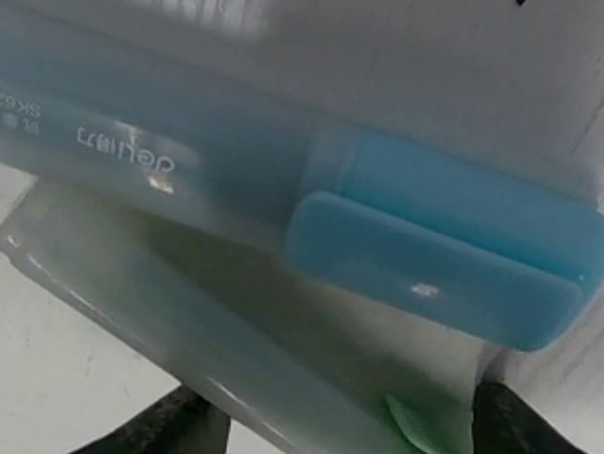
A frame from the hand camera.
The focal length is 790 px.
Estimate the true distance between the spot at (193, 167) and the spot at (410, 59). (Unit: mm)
That's roughly 34 mm.
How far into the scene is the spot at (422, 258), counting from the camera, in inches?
I'd say 3.9 in.
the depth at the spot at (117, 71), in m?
Looks like 0.103 m.
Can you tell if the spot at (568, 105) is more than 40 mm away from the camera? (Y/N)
Y.
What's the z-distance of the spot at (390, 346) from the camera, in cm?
I'd estimate 13.9 cm.
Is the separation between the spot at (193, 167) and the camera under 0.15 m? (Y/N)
Y.
